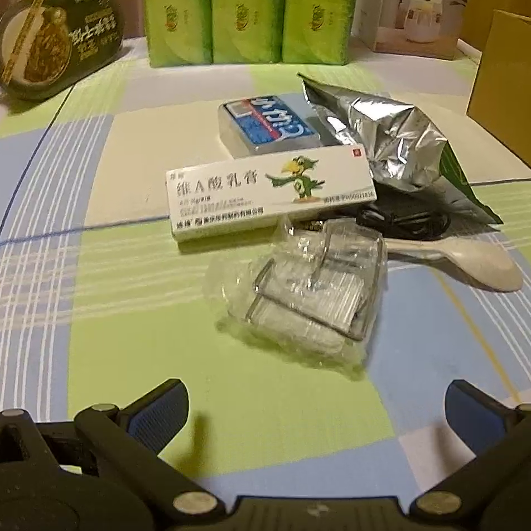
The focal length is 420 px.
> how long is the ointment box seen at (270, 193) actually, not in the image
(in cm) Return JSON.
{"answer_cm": 12.1}
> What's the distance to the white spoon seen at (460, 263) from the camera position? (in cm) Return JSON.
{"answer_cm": 23.4}
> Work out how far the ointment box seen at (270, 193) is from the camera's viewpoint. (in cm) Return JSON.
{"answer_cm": 23.5}
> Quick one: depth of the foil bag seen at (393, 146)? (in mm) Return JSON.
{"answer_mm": 275}
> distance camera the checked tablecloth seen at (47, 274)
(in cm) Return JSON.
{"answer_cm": 21.2}
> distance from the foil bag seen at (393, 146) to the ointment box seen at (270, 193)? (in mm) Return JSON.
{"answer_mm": 98}
